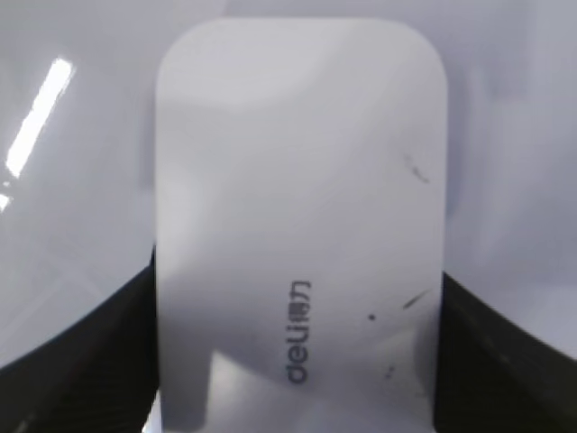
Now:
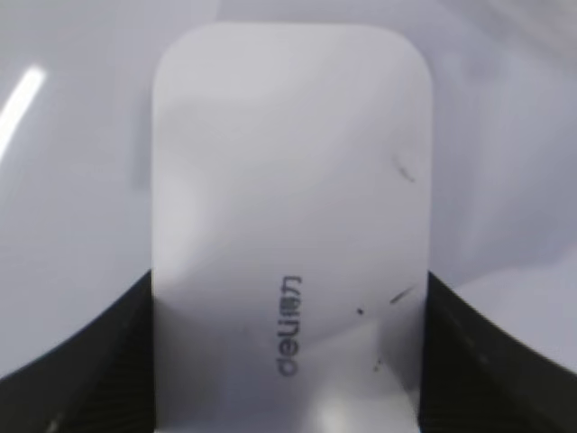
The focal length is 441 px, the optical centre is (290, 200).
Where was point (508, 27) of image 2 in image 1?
out of view
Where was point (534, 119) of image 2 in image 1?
out of view
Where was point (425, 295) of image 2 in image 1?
on the gripper
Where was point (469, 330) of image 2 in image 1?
on the gripper
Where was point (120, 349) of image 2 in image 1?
on the gripper
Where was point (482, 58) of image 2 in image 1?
out of view
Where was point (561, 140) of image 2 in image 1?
out of view
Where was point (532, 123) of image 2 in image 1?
out of view
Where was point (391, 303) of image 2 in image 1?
moved
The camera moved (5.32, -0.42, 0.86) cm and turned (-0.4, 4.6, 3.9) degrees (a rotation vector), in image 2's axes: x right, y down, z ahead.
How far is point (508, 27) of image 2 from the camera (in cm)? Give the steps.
Match in image 1: out of view, so can't triangulate
Depth ≈ 13.0 cm
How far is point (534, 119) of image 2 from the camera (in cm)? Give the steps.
Match in image 1: out of view, so can't triangulate
Depth ≈ 13.6 cm
